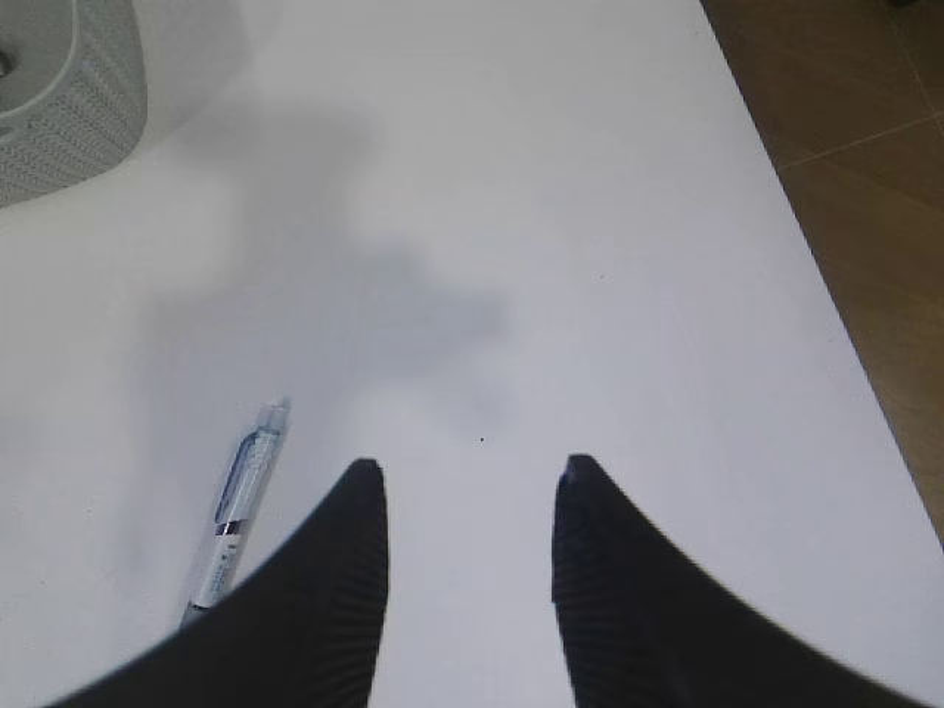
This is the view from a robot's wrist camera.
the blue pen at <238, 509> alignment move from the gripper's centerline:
4.1 inches left; 5.7 inches down
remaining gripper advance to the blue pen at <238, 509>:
6.9 inches
